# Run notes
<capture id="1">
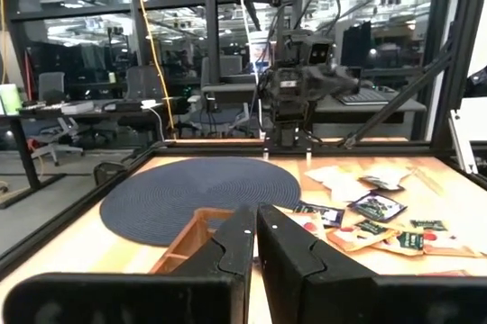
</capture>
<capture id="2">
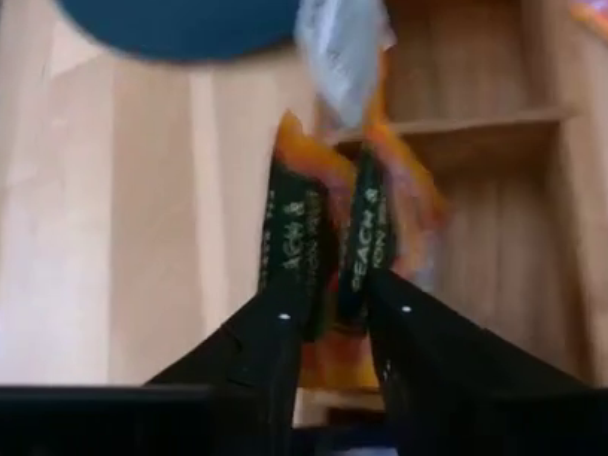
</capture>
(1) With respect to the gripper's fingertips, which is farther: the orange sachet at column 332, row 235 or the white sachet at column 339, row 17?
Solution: white sachet
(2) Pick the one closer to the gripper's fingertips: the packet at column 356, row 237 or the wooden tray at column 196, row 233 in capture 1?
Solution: wooden tray
